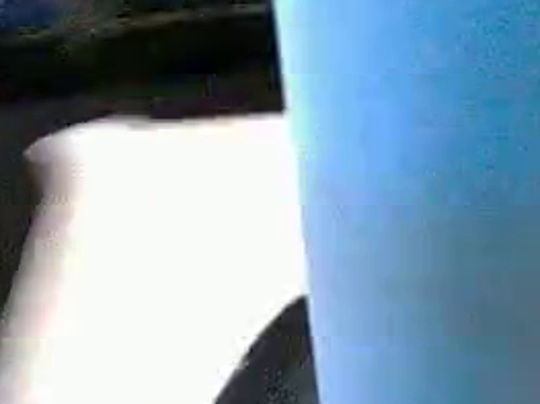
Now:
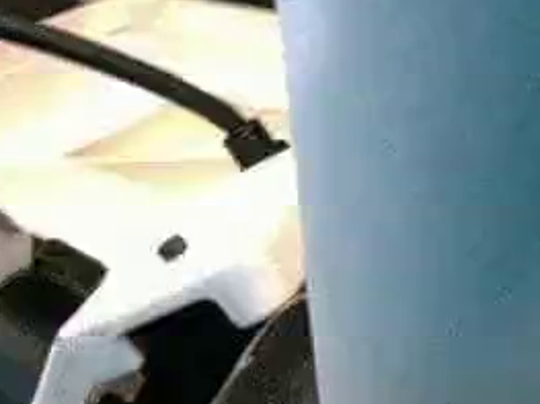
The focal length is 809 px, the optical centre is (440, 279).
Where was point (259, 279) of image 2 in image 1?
out of view
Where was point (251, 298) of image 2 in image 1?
out of view
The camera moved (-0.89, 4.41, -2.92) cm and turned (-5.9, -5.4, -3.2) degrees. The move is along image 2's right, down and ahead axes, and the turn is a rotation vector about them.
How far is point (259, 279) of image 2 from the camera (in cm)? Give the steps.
In image 1: out of view, so can't triangulate
Depth ≈ 16.6 cm
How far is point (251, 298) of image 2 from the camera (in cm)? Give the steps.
In image 1: out of view, so can't triangulate
Depth ≈ 16.6 cm
